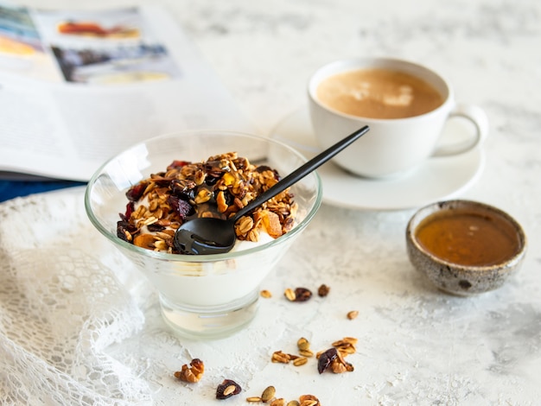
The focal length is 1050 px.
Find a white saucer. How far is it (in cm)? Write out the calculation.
Location: (383, 190)
Endpoints: (270, 136), (471, 185)
Size in the image = √((471 - 270)² + (185 - 136)²) = 207 px
Physical size ≈ 14.1 cm
Distance = focal length × physical size / size in the image = 1050 × 14.1 / 207 = 71.5 cm
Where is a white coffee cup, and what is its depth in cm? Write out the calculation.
Location: (392, 132)
Endpoints: (311, 117), (487, 132)
Size in the image = √((487 - 311)² + (132 - 117)²) = 177 px
Physical size ≈ 11.9 cm
Distance = focal length × physical size / size in the image = 1050 × 11.9 / 177 = 70.6 cm
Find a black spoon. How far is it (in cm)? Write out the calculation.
Location: (225, 229)
Endpoints: (179, 251), (367, 129)
Size in the image = √((367 - 179)² + (251 - 129)²) = 224 px
Physical size ≈ 12.5 cm
Distance = focal length × physical size / size in the image = 1050 × 12.5 / 224 = 58.6 cm
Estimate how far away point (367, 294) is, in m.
0.637
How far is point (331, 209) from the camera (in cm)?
70.9
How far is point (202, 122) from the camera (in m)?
0.801
